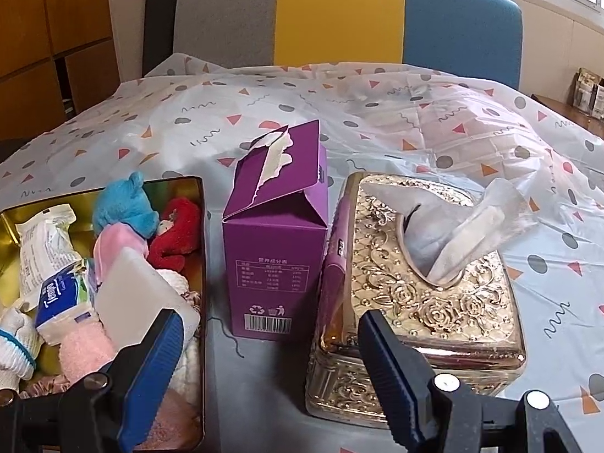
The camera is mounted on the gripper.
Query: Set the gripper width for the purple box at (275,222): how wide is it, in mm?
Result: 57 millimeters.
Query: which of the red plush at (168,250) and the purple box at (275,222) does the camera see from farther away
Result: The red plush.
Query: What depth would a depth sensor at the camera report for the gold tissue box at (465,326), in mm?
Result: 143 millimeters.
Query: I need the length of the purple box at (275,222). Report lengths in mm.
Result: 155 millimeters.
